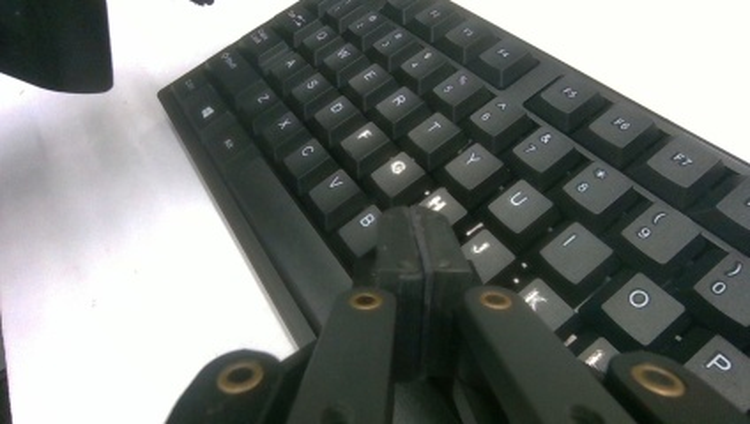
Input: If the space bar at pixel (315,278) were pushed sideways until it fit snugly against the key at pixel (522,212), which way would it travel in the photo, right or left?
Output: right
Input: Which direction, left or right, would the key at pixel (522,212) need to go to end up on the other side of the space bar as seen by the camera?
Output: left
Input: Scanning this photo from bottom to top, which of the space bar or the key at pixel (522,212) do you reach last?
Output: the key
